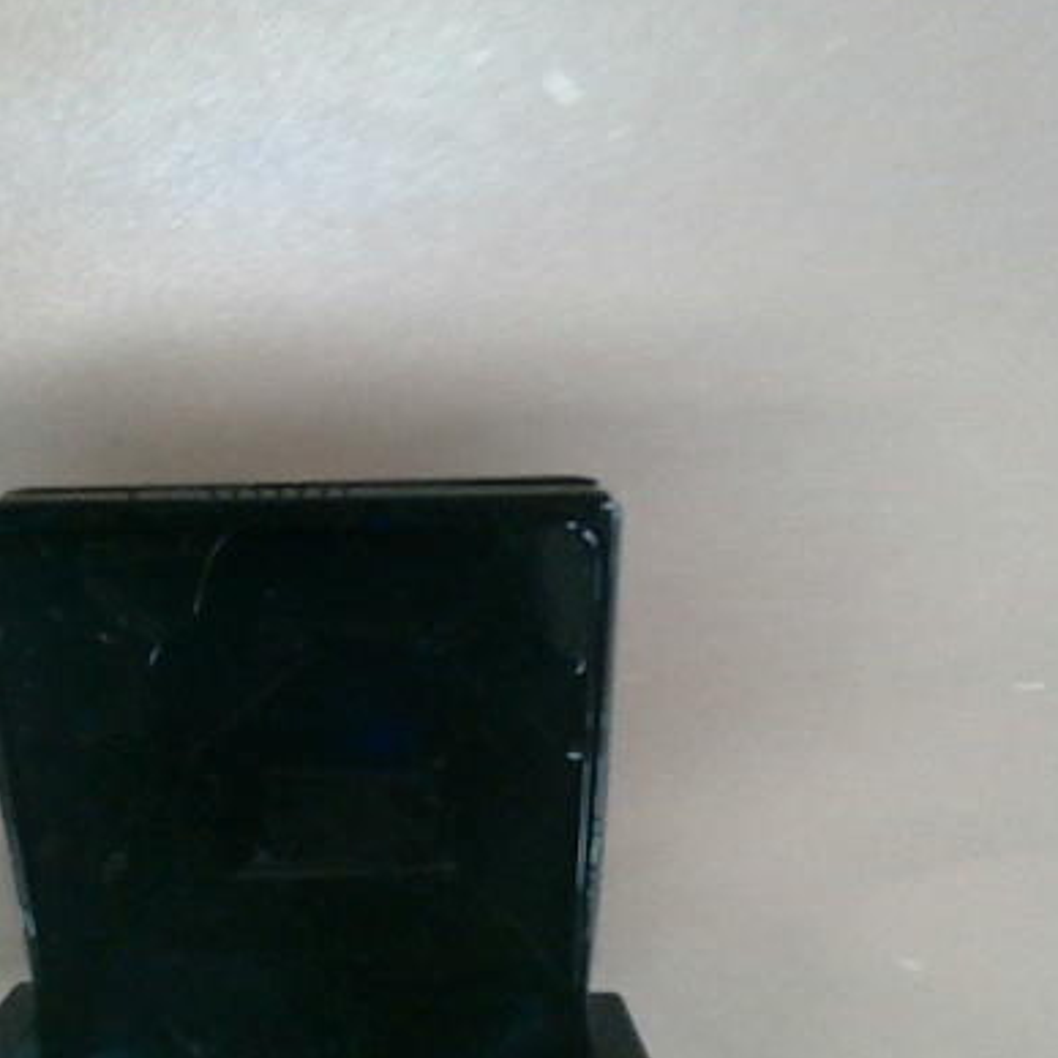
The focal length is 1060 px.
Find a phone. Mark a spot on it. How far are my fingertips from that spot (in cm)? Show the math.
Where the fingertips would meet: at (327, 1031), depth ≈ 16.4 cm
Phone: at (295, 718), depth ≈ 12.0 cm
Ahead = object depth - fingertip depth = 12.0 - 16.4 = -4.4 cm
Right of the fingertips ≈ -0.1 cm
Down from the fingertips ≈ -5.2 cm
Straight-line distance = sqrt(ahead^2 + right^2 + down^2) = sqrt((-4.4)^2 + (-0.1)^2 + (-5.2)^2) = 6.8 cm
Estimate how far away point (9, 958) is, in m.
0.197
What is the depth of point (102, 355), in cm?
16.4
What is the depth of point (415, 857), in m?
0.126
